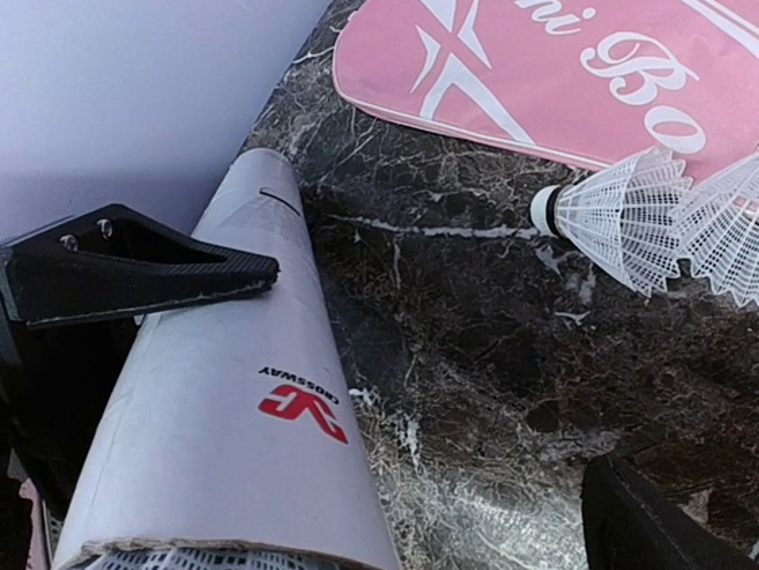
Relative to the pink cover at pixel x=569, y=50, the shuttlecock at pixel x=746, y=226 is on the right in the image.
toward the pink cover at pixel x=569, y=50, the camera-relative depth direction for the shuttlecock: farther
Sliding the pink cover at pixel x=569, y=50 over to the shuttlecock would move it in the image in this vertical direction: down.
